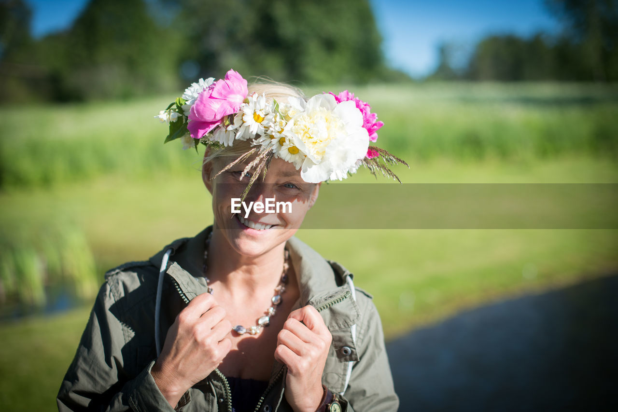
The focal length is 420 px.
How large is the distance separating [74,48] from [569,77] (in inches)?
1295

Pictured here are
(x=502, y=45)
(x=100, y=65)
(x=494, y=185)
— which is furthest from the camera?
(x=502, y=45)

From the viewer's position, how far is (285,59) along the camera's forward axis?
3177cm

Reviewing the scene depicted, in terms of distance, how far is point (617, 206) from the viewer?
28.5 ft

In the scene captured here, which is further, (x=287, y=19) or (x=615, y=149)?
(x=287, y=19)

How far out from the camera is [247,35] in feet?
106

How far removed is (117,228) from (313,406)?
7275 mm

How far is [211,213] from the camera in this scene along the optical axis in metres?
8.75

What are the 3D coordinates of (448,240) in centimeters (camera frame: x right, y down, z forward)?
(241, 59, 724)

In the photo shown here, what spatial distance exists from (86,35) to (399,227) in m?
28.9

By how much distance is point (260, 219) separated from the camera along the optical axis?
59.7 inches

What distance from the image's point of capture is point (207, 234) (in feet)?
6.21

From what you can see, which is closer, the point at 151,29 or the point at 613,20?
the point at 613,20

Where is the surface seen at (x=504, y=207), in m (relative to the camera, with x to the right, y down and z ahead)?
(4.07, 0.04, 8.71)

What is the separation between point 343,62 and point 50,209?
27.9 metres

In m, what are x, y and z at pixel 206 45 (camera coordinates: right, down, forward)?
(-8.17, -12.88, 33.56)

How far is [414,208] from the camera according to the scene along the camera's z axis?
8.83 meters

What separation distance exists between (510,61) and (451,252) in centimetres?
3186

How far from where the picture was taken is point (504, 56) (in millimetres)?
34125

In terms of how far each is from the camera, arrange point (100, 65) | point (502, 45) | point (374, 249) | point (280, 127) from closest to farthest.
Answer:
point (280, 127)
point (374, 249)
point (100, 65)
point (502, 45)

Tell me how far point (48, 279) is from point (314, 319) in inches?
223

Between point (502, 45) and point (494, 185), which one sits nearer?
point (494, 185)

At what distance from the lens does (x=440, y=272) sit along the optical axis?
19.5 feet
